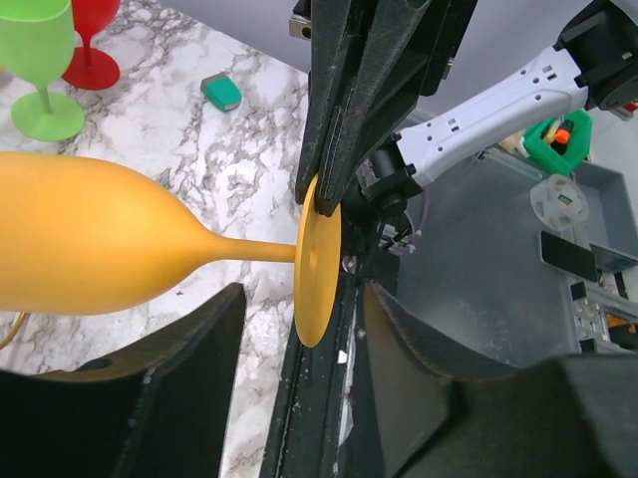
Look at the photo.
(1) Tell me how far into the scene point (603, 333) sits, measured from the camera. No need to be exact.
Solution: 72 cm
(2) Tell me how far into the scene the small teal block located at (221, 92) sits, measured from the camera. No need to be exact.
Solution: 58 cm
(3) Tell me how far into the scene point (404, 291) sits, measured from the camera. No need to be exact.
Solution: 58 cm
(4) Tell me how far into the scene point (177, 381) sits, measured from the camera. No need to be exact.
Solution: 8 cm
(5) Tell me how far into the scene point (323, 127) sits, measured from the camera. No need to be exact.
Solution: 14 cm
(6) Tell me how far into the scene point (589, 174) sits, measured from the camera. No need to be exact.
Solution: 238 cm
